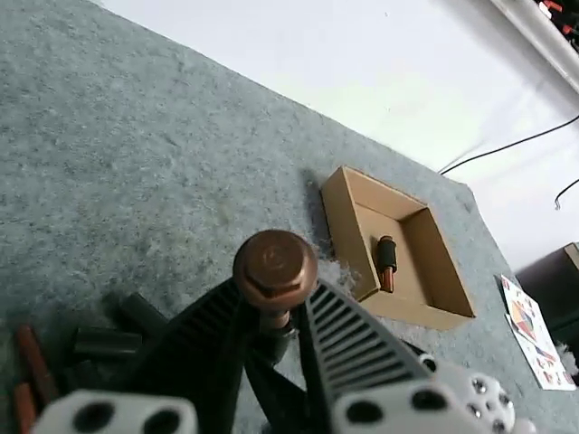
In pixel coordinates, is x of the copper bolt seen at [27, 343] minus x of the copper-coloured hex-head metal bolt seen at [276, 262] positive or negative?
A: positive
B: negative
B
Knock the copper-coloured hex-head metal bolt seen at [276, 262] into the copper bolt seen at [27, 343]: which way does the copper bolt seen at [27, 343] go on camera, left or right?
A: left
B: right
A
